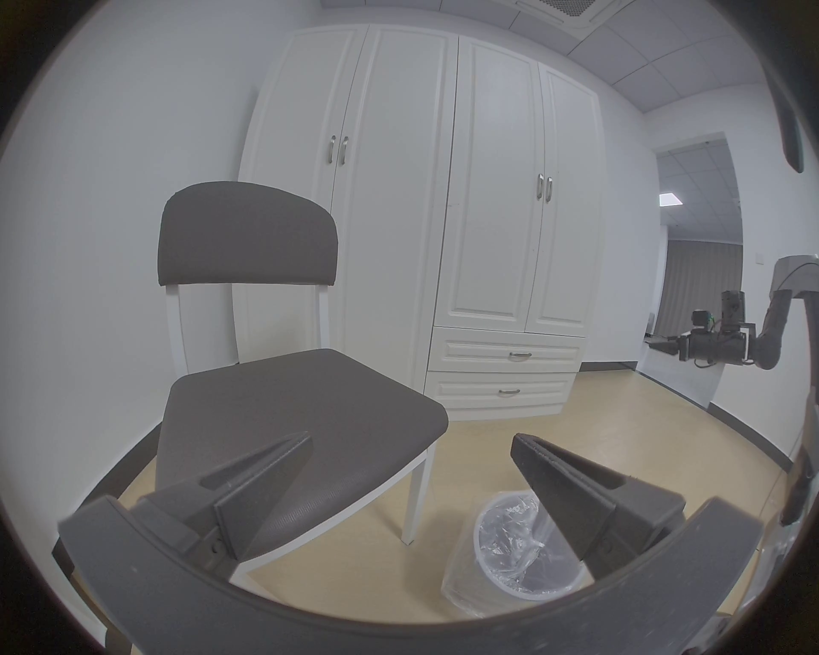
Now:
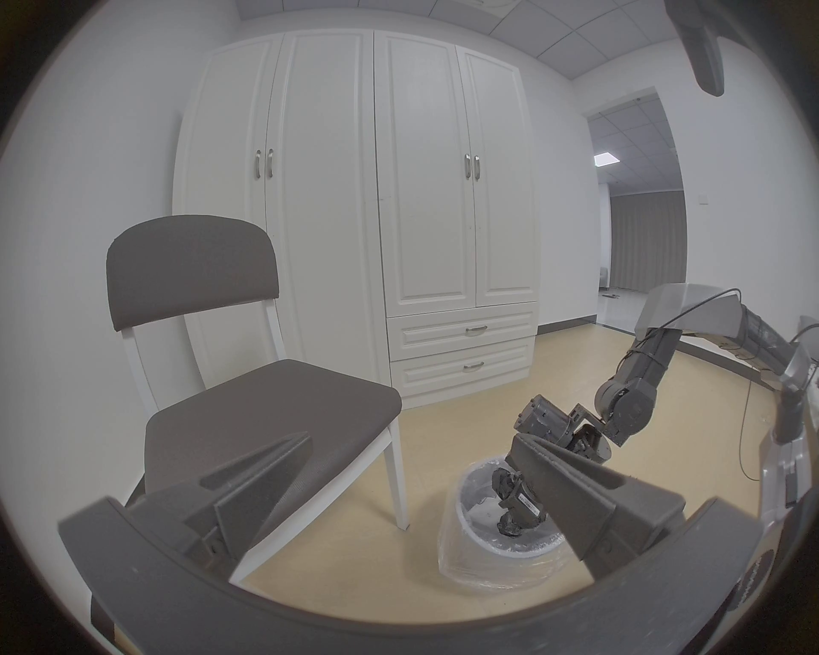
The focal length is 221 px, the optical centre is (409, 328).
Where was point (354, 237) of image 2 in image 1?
[416, 239]
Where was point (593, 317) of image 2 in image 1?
[633, 364]
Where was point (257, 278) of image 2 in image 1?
[315, 259]
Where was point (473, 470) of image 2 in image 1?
[498, 501]
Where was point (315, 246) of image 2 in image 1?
[376, 241]
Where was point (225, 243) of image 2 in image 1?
[290, 220]
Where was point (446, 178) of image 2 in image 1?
[517, 195]
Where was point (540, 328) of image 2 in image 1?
[583, 365]
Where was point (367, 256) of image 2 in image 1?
[425, 260]
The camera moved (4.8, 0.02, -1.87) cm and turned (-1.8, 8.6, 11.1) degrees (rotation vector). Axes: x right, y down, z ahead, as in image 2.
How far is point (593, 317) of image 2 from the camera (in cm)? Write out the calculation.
Match in image 1: (633, 364)
Lens distortion: too large to triangulate
Depth by eye: about 206.9 cm
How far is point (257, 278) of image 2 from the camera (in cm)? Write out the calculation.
Match in image 1: (315, 259)
Lens distortion: too large to triangulate
Depth by eye: about 45.2 cm
